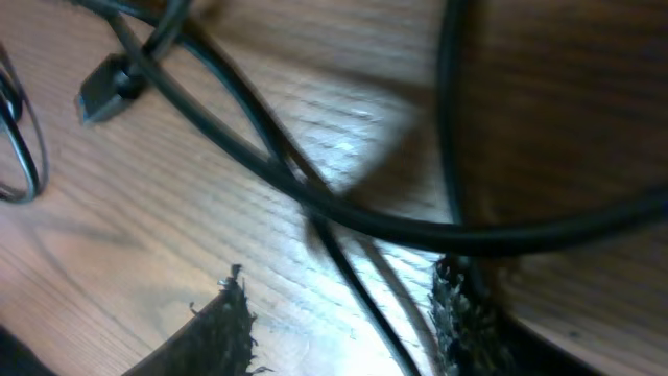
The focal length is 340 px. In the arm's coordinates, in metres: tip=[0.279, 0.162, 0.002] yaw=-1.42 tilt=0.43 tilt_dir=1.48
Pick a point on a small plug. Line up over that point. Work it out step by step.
Small plug: pixel (112, 88)
Where the gripper would land: (351, 279)
Error right in the picture ≈ -0.084 m
Error up in the picture ≈ 0.057 m
Picture right, in the arm's axes = (cos(yaw), sin(yaw)) = (cos(-1.42), sin(-1.42)) = (0.150, -0.989)
Picture up, in the arm's axes = (-sin(yaw), cos(yaw)) = (0.989, 0.150)
Move = error right · picture right + error up · picture up = -0.084 · (0.150, -0.989) + 0.057 · (0.989, 0.150) = (0.044, 0.092) m
Target = tip + move = (0.279, 0.162) + (0.044, 0.092) = (0.323, 0.254) m
Length of the move = √(0.044² + 0.092²) = 0.102 m
Lined up before the move (within 0.02 m)? 0.102 ≥ 0.02, so no
